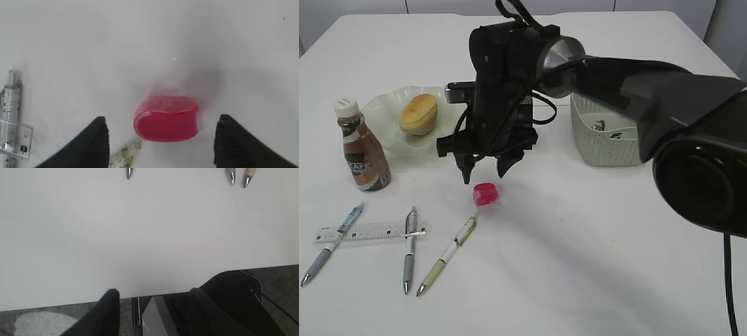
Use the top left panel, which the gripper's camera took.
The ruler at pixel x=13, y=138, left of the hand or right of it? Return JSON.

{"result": "left"}

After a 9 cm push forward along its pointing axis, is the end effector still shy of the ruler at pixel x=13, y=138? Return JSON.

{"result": false}

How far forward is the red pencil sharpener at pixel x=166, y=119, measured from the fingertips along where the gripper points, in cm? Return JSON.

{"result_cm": 2.0}

